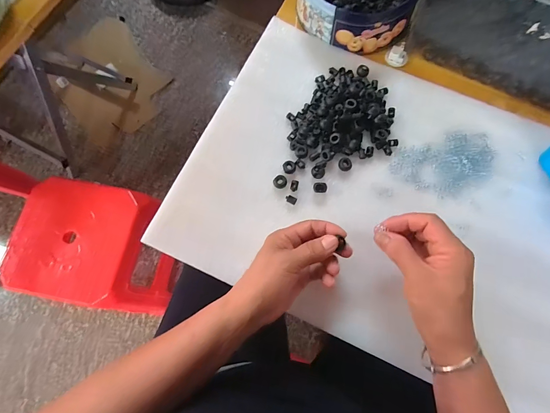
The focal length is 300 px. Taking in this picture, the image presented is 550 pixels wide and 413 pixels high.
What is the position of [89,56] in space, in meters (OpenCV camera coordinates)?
(-0.678, -0.549, 1.096)

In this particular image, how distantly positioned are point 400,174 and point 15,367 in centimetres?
108.3

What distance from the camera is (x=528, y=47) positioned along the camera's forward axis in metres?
0.402

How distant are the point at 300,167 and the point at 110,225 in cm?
45.9

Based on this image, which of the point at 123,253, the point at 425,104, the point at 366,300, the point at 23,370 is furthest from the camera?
the point at 23,370

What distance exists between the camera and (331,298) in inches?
14.54

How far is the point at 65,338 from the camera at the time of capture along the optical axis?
84.0 centimetres

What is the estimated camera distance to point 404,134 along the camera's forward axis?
15.93 inches

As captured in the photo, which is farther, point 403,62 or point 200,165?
point 403,62

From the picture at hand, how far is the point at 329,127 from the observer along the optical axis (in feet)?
1.302

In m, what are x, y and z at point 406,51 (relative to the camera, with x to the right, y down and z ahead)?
(0.199, -0.232, 0.437)

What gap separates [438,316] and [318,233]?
0.437 ft

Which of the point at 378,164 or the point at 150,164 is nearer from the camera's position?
the point at 378,164

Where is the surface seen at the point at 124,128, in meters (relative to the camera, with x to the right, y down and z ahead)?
(-0.504, -0.262, 1.009)

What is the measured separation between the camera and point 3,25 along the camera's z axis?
0.507 metres

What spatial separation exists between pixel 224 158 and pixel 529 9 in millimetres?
472

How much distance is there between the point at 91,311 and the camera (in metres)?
0.858

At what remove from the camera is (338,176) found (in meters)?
0.396

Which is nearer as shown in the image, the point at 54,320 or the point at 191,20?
the point at 54,320

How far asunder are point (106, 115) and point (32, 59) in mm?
315

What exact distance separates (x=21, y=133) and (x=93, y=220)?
0.683 m

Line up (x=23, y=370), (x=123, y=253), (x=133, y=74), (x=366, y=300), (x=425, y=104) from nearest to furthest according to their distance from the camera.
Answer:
1. (x=366, y=300)
2. (x=425, y=104)
3. (x=123, y=253)
4. (x=23, y=370)
5. (x=133, y=74)

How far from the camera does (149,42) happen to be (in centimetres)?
114.5
